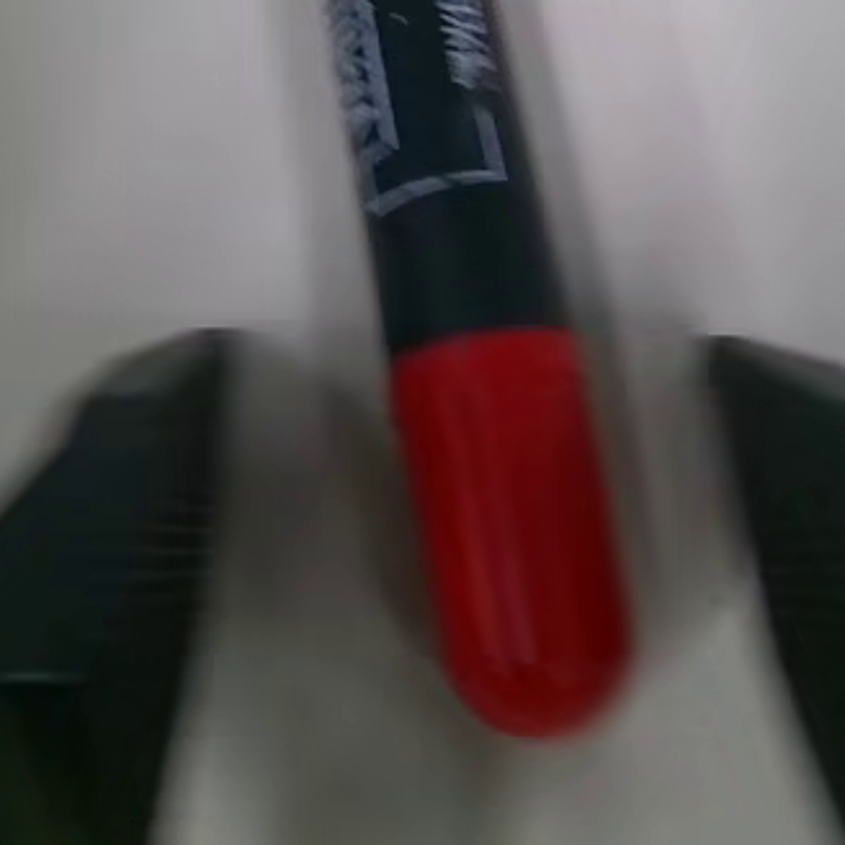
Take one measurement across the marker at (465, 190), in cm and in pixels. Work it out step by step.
True size ≈ 1.6 cm
Edge pixels: (367, 210), (531, 177)
Size in pixels = √((531 - 367)² + (210 - 177)²) = 167 px
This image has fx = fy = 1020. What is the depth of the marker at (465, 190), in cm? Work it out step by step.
Depth = focal length · true size / size in pixels = 1020 · 1.6 / 167 = 9.8 cm
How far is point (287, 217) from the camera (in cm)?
10.7
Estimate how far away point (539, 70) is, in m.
0.111
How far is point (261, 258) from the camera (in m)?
0.105
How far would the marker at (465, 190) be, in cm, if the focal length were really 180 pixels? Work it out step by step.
Depth = focal length · true size / size in pixels = 180 · 1.6 / 167 = 1.7 cm
